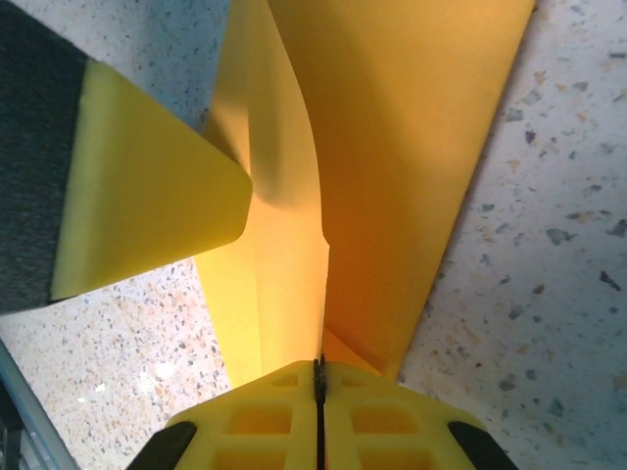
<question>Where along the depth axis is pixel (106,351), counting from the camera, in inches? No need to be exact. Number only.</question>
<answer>8</answer>
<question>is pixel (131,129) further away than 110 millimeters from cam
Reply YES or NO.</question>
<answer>NO.</answer>
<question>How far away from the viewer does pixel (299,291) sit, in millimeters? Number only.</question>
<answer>110</answer>
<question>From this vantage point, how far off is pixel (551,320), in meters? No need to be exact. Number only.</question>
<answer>0.08</answer>
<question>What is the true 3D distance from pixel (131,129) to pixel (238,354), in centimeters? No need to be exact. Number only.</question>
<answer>10</answer>
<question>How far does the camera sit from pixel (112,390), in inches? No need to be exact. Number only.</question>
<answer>8</answer>
